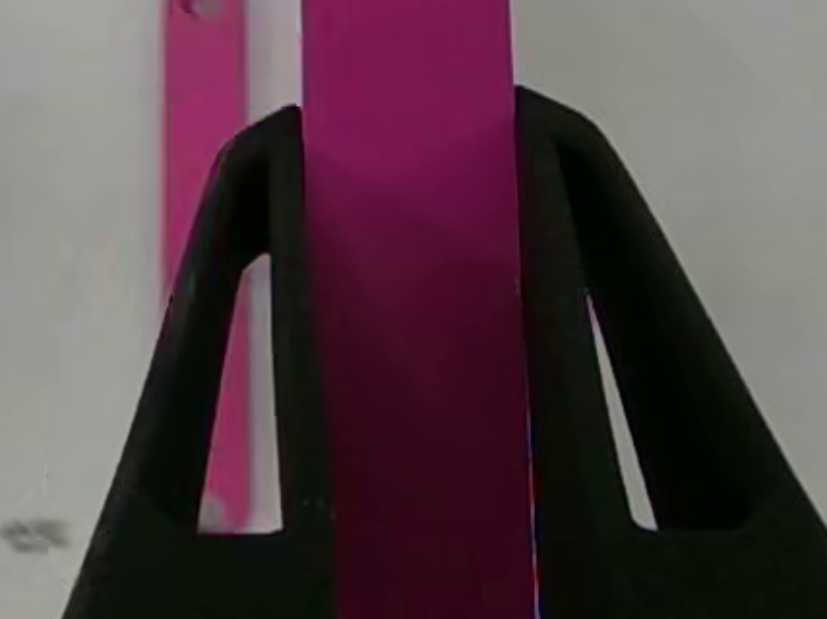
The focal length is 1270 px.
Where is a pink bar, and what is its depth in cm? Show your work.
Pixel: (405, 66)
Endpoints: (305, 163), (518, 152)
Size in the image = √((518 − 305)² + (163 − 152)²) = 213 px
True size ≈ 2.1 cm
Depth = focal length × true size / size in the image = 1270 × 2.1 / 213 = 12.5 cm
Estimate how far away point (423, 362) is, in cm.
12.0
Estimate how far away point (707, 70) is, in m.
0.276
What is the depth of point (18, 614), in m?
0.259
